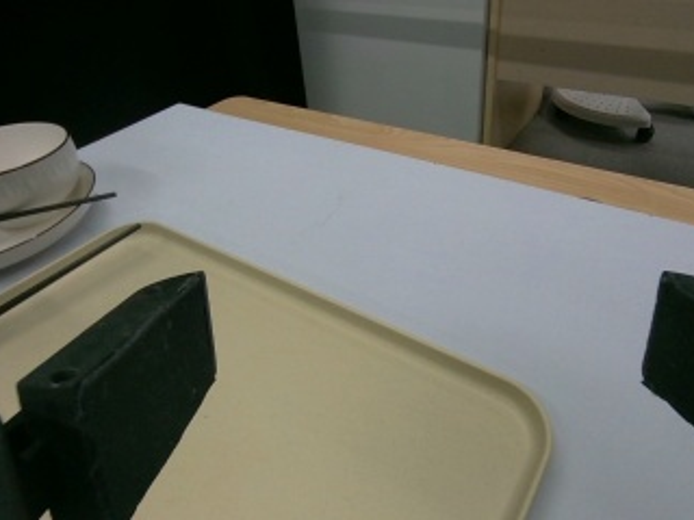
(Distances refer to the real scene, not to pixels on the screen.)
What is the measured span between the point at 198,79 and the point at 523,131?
3.814ft

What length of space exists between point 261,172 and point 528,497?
0.38 meters

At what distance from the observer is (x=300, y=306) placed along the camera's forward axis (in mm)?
325

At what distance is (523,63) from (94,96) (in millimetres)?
1118

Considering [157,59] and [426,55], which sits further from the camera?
[426,55]

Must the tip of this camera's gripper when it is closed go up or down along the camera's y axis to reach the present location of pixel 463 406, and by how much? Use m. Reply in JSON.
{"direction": "down", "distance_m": 0.073}

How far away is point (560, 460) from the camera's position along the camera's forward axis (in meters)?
0.22

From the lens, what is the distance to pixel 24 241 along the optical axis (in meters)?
0.38

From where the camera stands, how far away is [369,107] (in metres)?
1.65

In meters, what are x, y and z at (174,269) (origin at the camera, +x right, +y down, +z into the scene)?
(-0.132, 0.008, 0.375)

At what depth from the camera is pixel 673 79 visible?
1.12m

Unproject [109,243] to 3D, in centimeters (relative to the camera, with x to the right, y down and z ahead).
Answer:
(-19.5, -1.3, 40.6)

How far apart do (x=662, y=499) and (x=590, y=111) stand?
171.9cm

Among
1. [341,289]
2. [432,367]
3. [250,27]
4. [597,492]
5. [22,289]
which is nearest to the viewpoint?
[597,492]

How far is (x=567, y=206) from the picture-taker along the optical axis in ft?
1.25

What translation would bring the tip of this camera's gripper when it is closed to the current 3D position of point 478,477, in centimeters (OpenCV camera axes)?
(4.5, 9.8, 10.9)

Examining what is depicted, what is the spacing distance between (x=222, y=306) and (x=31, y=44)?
1005mm

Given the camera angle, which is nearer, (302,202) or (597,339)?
(597,339)

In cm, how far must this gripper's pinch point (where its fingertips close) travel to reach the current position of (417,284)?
22.3

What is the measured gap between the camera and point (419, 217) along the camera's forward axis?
39.5 centimetres

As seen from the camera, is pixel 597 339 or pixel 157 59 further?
pixel 157 59

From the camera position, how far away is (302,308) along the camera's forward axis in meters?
0.32

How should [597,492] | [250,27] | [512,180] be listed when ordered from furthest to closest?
[250,27], [512,180], [597,492]

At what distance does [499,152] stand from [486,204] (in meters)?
0.13

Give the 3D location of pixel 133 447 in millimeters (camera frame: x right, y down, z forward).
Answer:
(-29, 26, 68)

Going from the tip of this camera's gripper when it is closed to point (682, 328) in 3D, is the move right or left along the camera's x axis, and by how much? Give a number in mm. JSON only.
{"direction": "right", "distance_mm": 41}

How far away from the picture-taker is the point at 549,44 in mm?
1238
